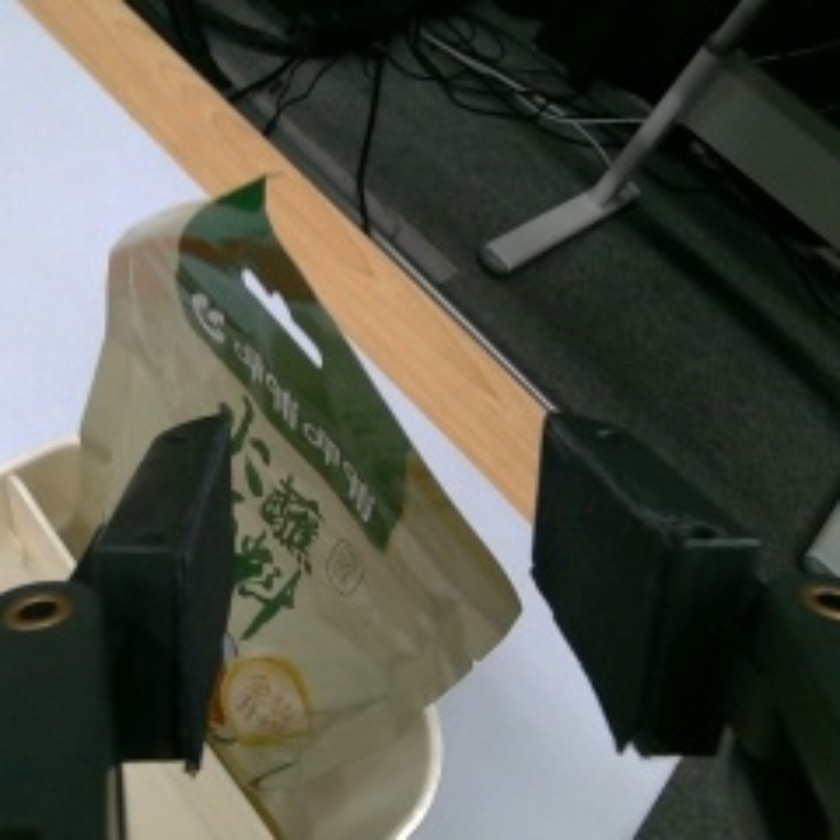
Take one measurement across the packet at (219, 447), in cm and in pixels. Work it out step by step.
Physical span ≈ 13.2 cm
Opposite edges: (110, 269), (395, 734)
Span in pixels = √((395 − 110)² + (734 − 269)²) = 545 px
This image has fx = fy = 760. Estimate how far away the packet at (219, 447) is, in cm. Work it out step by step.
Depth = focal length × physical span / span in pixels = 760 × 13.2 / 545 = 18.4 cm
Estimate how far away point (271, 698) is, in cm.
19.1
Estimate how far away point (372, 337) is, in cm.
38.2
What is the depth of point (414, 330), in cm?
39.8
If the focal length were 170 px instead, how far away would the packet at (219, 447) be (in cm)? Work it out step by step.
Depth = focal length × physical span / span in pixels = 170 × 13.2 / 545 = 4.1 cm
